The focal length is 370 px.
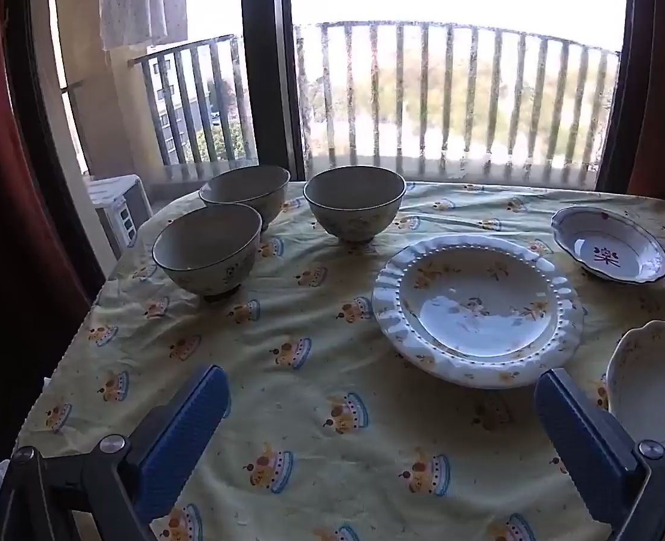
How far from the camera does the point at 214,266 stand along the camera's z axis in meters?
0.34

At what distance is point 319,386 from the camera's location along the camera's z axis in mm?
304

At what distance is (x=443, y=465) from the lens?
0.766 feet

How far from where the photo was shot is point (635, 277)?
346mm

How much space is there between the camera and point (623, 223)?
407mm

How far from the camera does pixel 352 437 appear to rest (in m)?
0.26

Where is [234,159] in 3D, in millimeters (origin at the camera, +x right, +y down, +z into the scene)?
(-672, -740, 2351)

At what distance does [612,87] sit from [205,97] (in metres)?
2.23

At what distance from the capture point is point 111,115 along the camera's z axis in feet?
6.45

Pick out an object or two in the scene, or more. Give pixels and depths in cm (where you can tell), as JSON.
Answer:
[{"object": "glass balcony door", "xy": [269, 22]}, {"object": "blue-rimmed dish", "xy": [610, 245], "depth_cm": 40.3}, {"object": "ribbed white plate", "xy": [478, 310], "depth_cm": 34.6}, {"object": "yellow patterned tablecloth", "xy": [316, 381], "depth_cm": 30.7}]

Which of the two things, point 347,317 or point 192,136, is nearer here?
point 347,317

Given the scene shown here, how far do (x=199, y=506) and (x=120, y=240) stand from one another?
1505mm

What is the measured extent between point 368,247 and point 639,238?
15.30 inches

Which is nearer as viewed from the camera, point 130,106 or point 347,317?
point 347,317

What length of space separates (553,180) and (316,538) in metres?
0.83

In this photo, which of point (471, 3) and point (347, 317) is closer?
point (347, 317)

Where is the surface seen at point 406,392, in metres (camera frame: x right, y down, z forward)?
(0.059, 0.101, 0.290)

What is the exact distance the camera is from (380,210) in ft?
1.31
